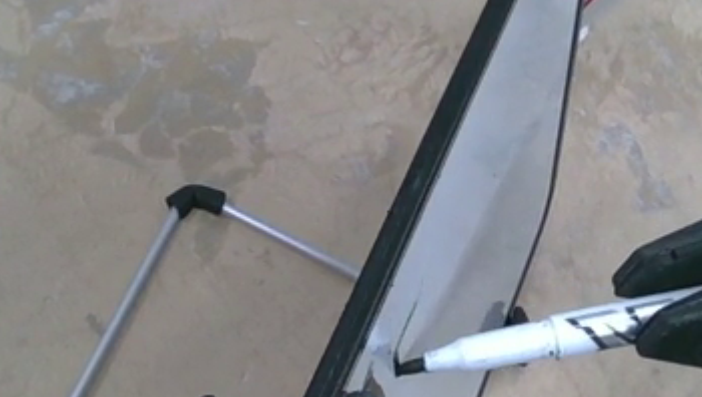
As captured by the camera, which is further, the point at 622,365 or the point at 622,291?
the point at 622,365

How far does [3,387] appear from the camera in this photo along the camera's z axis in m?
0.318

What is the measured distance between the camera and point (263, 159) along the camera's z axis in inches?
15.66

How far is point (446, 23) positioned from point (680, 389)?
225mm

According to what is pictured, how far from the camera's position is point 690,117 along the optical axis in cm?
50.6

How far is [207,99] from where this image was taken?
0.401m

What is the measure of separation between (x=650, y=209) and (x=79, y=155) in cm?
29.5

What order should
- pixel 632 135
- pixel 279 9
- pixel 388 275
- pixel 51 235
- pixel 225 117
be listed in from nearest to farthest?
pixel 388 275, pixel 51 235, pixel 225 117, pixel 279 9, pixel 632 135

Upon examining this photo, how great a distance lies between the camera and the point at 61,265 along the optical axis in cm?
34.5

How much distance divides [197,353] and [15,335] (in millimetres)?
71

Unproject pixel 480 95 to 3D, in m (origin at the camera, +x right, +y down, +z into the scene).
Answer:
(0.028, -0.022, 0.188)

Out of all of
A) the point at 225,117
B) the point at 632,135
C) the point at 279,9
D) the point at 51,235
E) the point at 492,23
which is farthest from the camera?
the point at 632,135

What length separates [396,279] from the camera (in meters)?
0.162

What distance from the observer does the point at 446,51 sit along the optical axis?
462 mm

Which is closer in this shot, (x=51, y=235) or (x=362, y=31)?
(x=51, y=235)

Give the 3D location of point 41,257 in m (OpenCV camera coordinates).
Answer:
(-0.125, 0.024, 0.343)

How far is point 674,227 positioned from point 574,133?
0.074 metres

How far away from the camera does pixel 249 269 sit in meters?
0.373

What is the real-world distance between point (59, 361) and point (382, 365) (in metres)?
0.203

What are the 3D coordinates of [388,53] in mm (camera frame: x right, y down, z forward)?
(19, -73, 448)

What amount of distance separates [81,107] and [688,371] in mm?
319

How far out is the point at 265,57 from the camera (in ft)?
1.384
